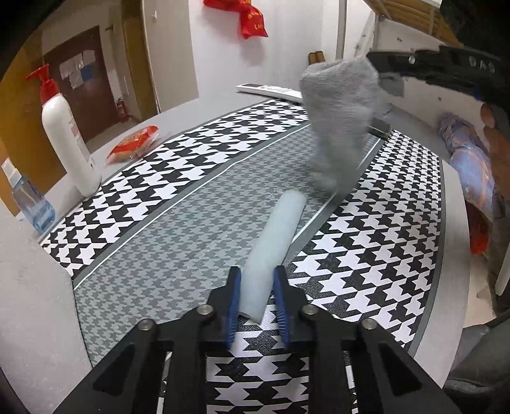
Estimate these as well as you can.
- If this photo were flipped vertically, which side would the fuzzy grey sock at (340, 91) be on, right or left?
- right
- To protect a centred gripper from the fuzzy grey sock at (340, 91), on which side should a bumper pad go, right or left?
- right
